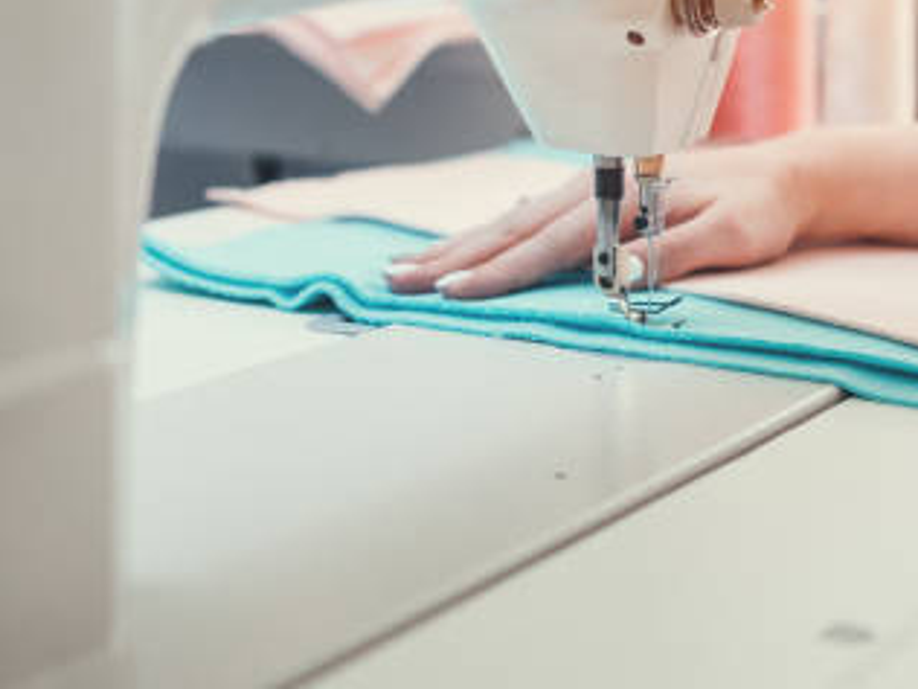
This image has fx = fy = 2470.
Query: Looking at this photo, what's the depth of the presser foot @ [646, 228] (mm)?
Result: Maybe 1074 millimeters.
